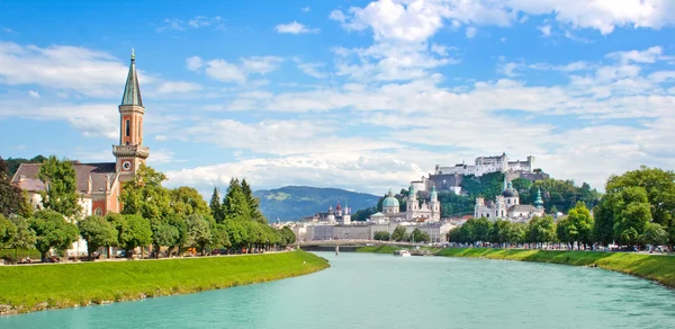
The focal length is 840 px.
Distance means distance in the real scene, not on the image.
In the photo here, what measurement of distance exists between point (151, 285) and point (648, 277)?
39.7 metres

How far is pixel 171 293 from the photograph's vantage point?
53875mm

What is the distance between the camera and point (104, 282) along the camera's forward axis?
49.9 m

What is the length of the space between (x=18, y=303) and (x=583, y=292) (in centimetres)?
3639

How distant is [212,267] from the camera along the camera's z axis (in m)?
65.3

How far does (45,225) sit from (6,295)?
11.3 m

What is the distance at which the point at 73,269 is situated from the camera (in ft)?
161

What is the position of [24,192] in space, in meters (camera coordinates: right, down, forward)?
(-22.67, 1.99, 60.94)

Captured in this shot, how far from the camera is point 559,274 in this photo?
7831 centimetres

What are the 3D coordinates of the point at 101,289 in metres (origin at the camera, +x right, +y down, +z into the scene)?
(-13.54, 7.14, 48.38)

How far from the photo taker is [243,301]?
51594 millimetres

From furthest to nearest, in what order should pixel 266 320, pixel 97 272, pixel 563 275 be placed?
pixel 563 275, pixel 97 272, pixel 266 320

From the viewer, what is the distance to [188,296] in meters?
53.0

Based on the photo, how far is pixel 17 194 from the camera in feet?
188

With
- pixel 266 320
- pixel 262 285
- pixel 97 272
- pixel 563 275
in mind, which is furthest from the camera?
pixel 563 275

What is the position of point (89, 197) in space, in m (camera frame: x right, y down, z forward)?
(-23.53, 3.15, 79.88)

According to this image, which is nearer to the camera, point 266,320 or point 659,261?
point 266,320

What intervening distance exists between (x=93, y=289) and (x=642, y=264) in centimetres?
4815

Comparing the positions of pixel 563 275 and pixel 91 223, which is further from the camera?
pixel 563 275

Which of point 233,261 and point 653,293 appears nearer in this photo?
point 653,293

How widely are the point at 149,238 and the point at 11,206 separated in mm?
10398

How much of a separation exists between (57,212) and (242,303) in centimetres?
1652

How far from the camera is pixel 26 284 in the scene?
4416cm
